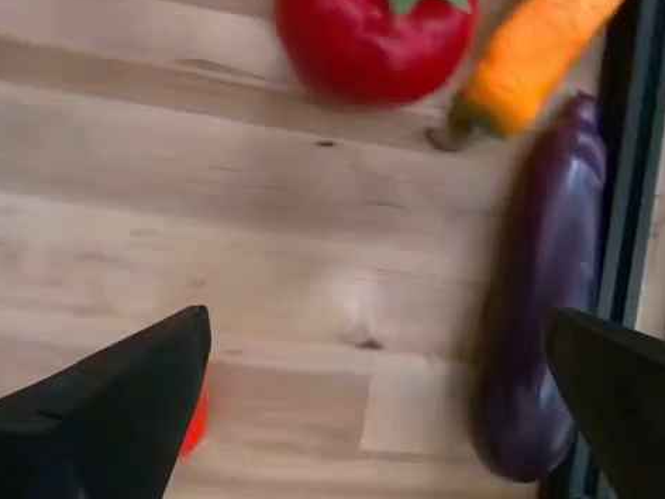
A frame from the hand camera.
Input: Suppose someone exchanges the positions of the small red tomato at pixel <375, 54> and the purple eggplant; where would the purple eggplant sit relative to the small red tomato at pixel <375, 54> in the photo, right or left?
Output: left
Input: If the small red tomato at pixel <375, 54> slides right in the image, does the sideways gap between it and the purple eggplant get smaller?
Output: yes
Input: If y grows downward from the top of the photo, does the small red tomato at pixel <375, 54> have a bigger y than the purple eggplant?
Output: no
